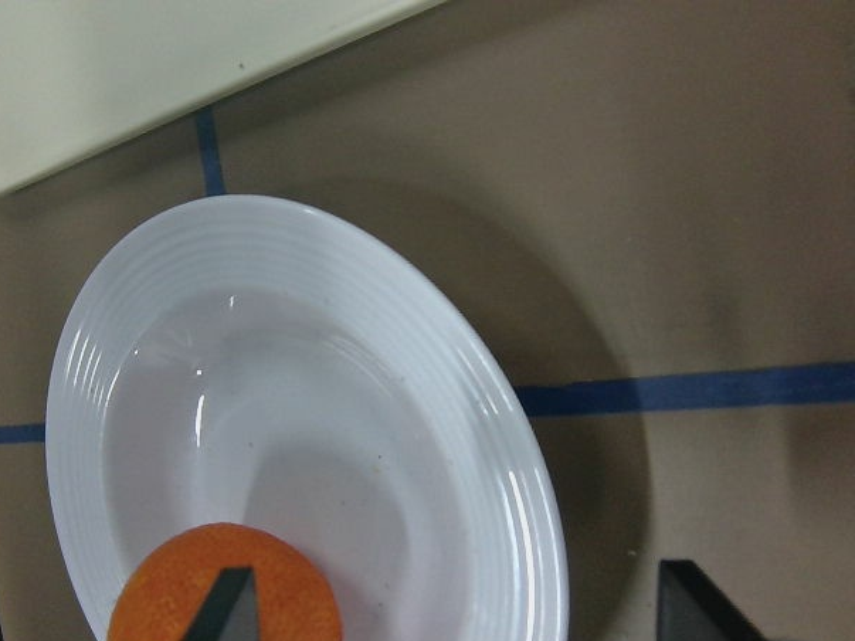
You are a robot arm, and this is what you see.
Lining up with the orange — what's the left/right and up/down move for the gripper? No need to be exact.
Answer:
9cm to the left; 3cm down
In this wrist-cam shot, should you move up or down to point straight at the plate located at (x=261, y=369)?
Answer:
up
What forward distance along the gripper's pointing direction separates the fingertips from the plate located at (x=261, y=369)? No need to be exact.
Answer:
9cm
Need the left-right offset of the plate located at (x=261, y=369) wrt the fingertips. No need to be exact.
Answer:
6cm to the left
the depth at the orange? No need to be exact.
Answer:
21cm
